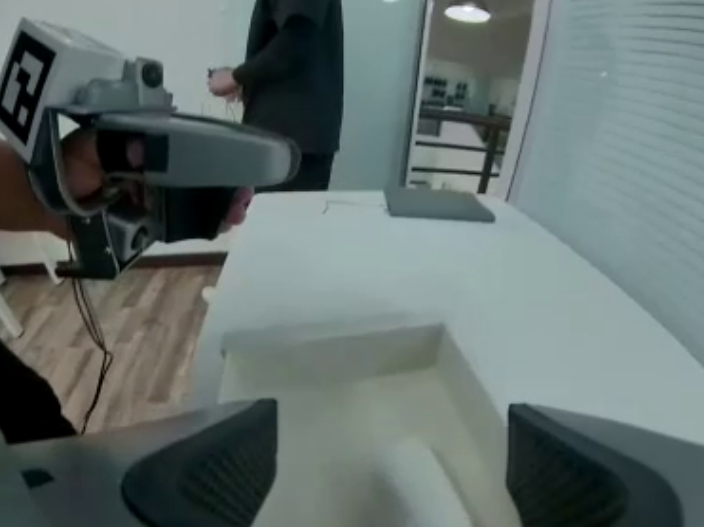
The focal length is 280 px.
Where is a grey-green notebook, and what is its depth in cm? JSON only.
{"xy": [439, 203], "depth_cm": 57.6}
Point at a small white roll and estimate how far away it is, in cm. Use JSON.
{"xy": [418, 505], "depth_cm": 15.0}
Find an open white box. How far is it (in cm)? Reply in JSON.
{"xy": [340, 359], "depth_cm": 20.5}
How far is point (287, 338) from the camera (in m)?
0.188
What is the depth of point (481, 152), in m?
2.022
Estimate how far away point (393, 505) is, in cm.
15.0
